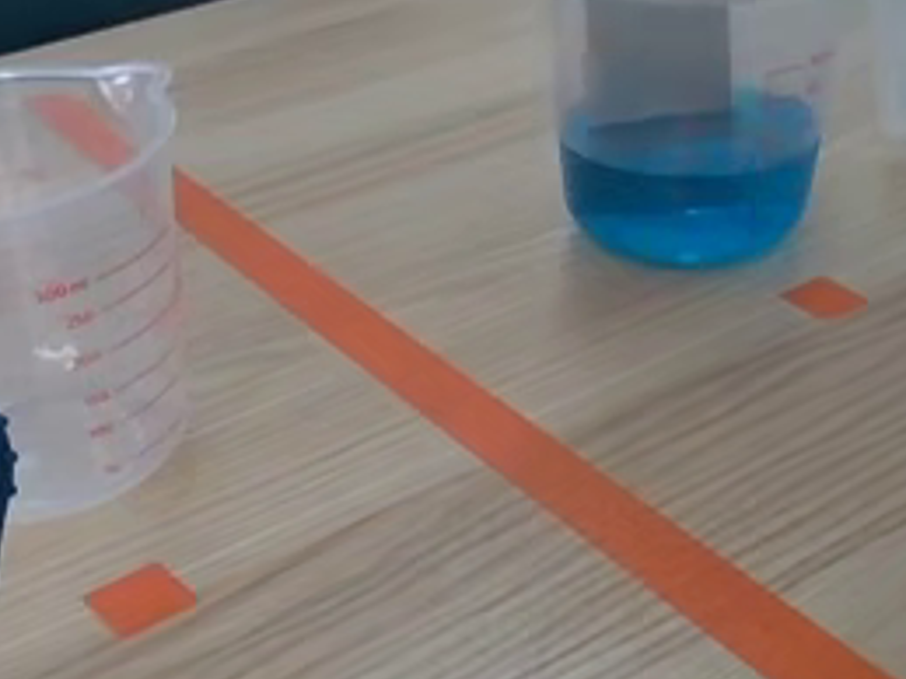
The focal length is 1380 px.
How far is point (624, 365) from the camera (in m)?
0.379
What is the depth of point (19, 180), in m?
0.349
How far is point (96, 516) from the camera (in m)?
0.336
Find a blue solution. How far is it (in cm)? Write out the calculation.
Location: (704, 190)
Edges: (567, 200), (813, 168)
Size in pixels = √((813 - 567)² + (200 - 168)²) = 248 px
Real size ≈ 7.4 cm
Depth = focal length × real size / size in pixels = 1380 × 7.4 / 248 = 41.2 cm
